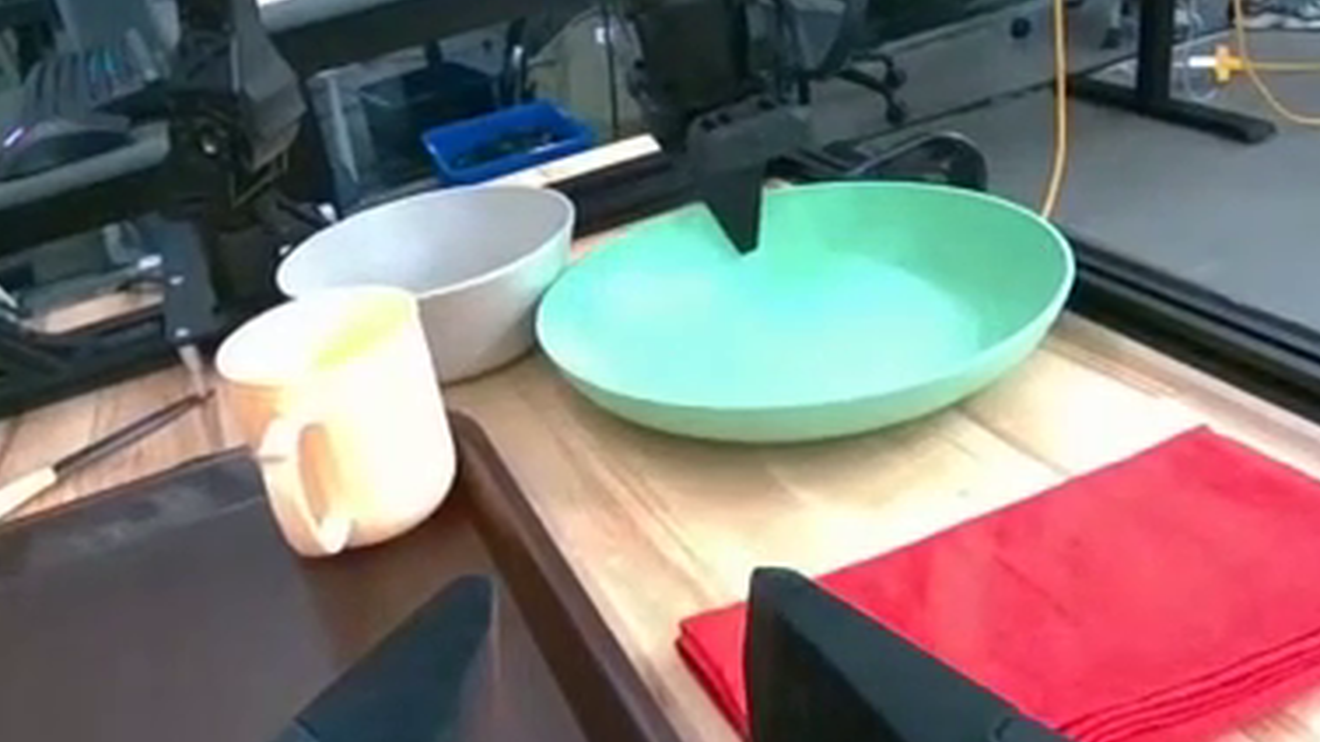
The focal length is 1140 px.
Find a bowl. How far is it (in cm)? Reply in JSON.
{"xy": [810, 337], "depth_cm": 57.2}
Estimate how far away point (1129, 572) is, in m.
0.370
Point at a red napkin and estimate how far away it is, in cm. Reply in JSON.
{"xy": [1181, 589], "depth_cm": 35.6}
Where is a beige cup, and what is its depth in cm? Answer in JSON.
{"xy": [365, 432], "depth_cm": 45.3}
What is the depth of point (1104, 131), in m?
3.045
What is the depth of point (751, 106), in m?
0.572
